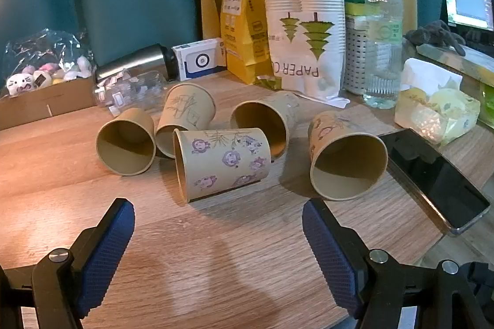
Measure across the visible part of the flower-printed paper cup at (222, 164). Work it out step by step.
Actual size ~ 5.5 cm
Opposite edges: (221, 130), (224, 190)
Size in pixels = sqrt((224 - 221)**2 + (190 - 130)**2) = 60 px
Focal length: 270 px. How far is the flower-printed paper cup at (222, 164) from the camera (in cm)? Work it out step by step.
Distance from the camera = focal length * actual size / size in pixels = 270 * 5.5 / 60 = 24.8 cm
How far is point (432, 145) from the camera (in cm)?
26.5
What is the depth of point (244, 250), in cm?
20.1
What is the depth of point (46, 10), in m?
0.48
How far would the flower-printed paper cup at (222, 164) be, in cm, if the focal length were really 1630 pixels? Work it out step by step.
Distance from the camera = focal length * actual size / size in pixels = 1630 * 5.5 / 60 = 149.4 cm
